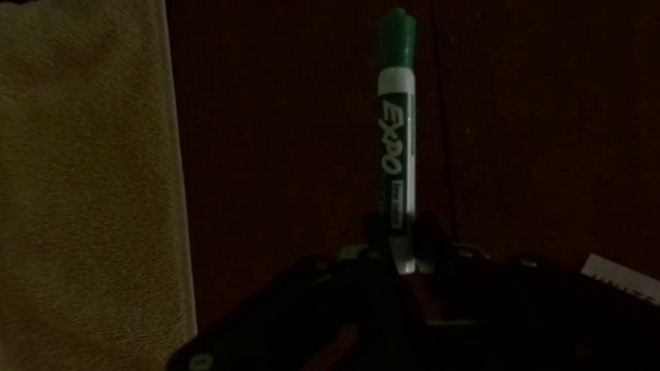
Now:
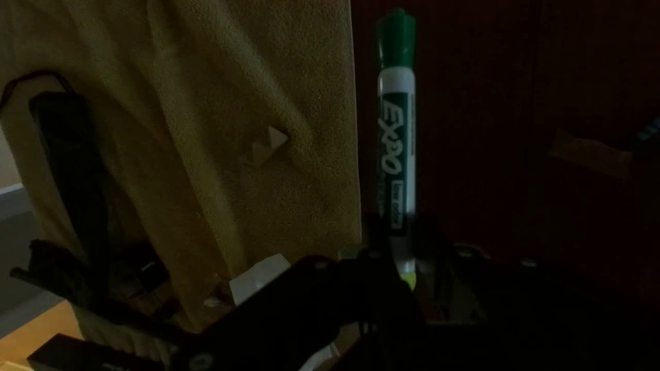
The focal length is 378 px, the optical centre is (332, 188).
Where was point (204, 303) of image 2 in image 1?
out of view
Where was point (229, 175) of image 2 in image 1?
out of view
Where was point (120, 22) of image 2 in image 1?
out of view
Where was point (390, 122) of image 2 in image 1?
moved
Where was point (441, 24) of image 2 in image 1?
out of view
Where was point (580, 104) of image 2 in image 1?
out of view
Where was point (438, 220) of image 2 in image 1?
on the gripper
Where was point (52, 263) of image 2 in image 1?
out of view
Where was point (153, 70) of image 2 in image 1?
out of view
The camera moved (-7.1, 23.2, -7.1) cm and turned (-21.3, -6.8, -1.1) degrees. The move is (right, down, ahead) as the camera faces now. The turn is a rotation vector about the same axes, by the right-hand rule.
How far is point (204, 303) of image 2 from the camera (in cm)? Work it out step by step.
In image 1: out of view, so can't triangulate
Depth by eye ≈ 53.1 cm
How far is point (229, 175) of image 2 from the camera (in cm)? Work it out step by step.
In image 1: out of view, so can't triangulate
Depth by eye ≈ 46.5 cm
